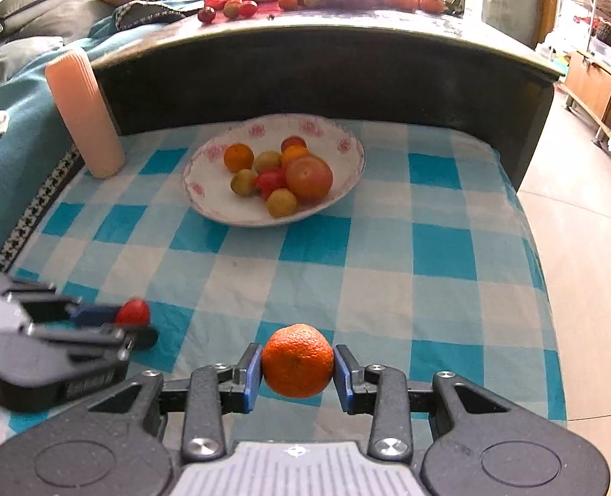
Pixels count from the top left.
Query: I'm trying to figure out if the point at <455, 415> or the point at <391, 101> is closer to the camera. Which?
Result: the point at <455, 415>
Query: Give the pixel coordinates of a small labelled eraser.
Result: no small labelled eraser in view
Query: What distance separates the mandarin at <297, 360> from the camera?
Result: approx. 0.120 meters
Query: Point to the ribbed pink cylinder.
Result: <84, 117>
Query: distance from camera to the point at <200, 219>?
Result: approx. 0.307 meters
